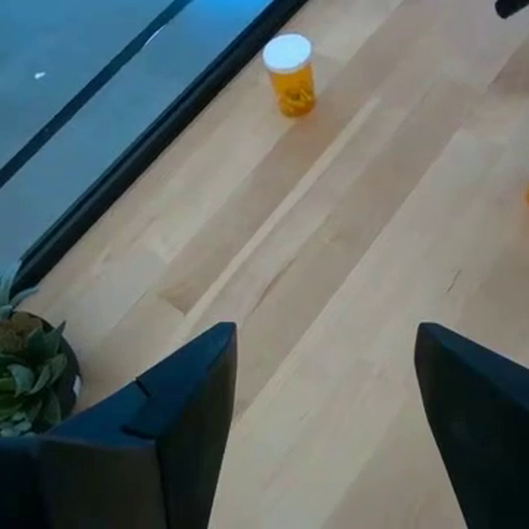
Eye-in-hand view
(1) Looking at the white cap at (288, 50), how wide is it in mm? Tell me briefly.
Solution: Just about 44 millimeters.
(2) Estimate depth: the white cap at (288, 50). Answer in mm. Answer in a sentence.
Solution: The depth is 439 millimeters.
